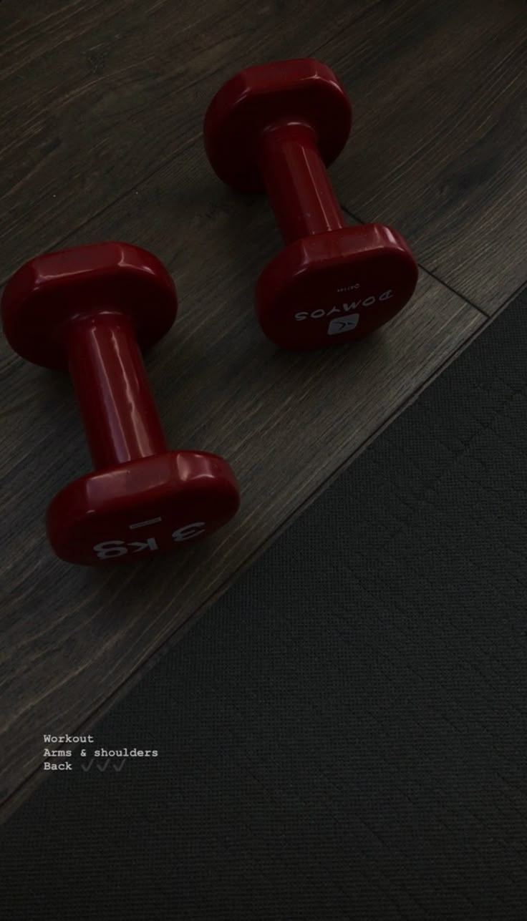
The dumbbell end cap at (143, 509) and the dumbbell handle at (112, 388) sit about 7.7 centimeters from each other.
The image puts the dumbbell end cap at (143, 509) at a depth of 62.1 centimeters.
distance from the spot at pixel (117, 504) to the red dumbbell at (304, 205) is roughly 21.3 centimeters
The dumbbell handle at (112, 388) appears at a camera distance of 66.2 centimeters.
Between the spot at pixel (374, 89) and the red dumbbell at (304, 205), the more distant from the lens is the spot at pixel (374, 89).
